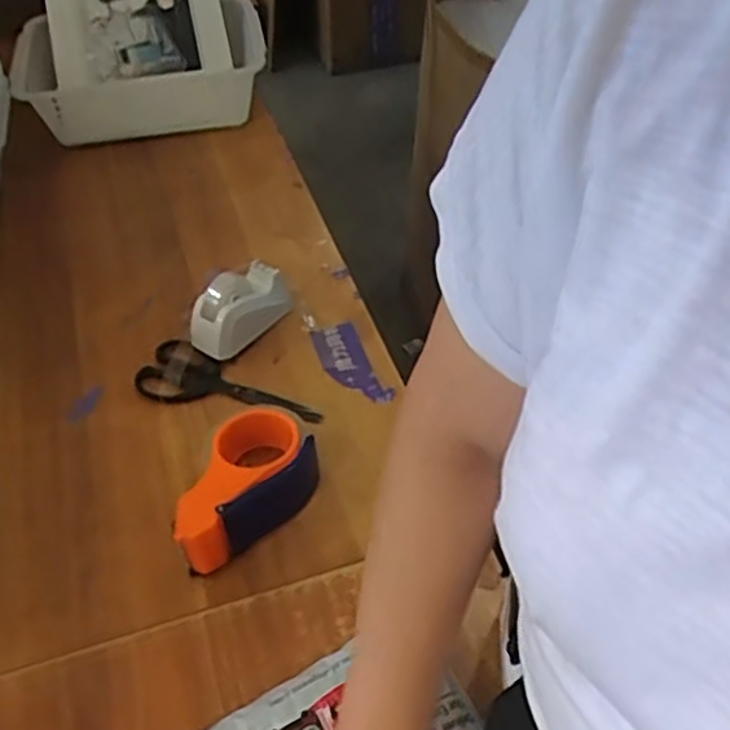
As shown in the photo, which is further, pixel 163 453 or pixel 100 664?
pixel 163 453

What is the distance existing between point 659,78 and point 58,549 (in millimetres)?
675

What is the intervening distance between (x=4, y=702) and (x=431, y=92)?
1165 millimetres

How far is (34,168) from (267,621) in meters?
0.706

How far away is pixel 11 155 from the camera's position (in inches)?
38.16

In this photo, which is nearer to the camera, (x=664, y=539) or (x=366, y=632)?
(x=664, y=539)

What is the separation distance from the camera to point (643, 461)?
0.734 ft

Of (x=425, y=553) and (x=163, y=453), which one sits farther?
(x=163, y=453)

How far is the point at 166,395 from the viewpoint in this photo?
0.800 metres

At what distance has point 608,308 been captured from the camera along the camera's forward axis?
0.794ft

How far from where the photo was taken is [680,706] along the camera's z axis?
0.728 feet

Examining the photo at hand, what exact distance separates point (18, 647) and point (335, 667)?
277 mm

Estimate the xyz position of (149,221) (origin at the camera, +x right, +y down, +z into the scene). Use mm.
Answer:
(-293, -194, 1041)

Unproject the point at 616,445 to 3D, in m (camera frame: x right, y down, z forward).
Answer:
(0.076, 0.024, 0.230)

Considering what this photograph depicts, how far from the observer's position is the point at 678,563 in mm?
215

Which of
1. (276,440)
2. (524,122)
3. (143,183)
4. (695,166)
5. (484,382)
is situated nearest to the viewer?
(695,166)

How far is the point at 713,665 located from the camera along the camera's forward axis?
211 mm

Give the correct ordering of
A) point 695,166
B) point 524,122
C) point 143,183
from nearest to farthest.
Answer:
1. point 695,166
2. point 524,122
3. point 143,183

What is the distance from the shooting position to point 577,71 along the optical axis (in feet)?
0.776

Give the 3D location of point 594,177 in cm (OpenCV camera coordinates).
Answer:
(7.3, -6.0, 24.4)

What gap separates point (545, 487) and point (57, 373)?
706 millimetres

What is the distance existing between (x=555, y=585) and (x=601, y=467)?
0.147 feet

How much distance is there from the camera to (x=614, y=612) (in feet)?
0.762
